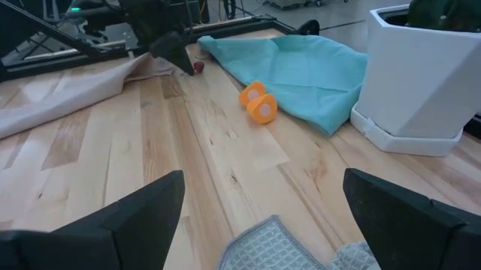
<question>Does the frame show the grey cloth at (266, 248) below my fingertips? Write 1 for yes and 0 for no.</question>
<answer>1.</answer>
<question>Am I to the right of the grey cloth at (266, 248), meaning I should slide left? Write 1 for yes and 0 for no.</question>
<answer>0</answer>
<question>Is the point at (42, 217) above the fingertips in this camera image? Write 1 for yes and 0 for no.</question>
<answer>0.</answer>
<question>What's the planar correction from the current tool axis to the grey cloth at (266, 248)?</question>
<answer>Right by 0.4in, down by 4.1in.</answer>
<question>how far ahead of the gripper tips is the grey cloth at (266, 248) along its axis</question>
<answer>2.4in.</answer>
